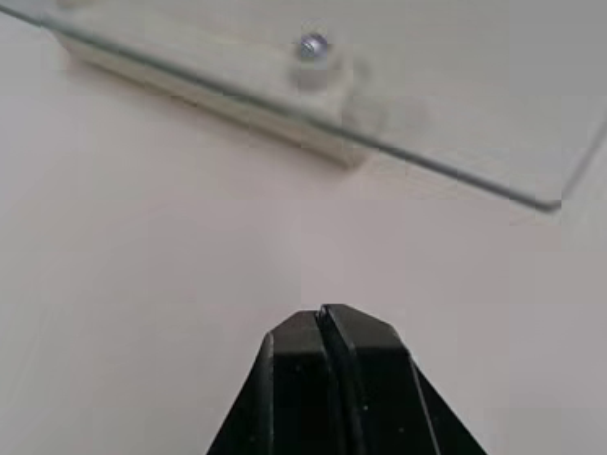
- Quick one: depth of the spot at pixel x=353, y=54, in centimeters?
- 19.0 centimeters
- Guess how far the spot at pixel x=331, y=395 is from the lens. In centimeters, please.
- 6.8 centimeters
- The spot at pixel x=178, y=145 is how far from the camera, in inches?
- 7.7 inches
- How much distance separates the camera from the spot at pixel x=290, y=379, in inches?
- 2.7 inches
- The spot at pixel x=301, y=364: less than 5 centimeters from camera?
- no
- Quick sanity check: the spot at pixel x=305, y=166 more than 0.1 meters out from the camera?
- yes
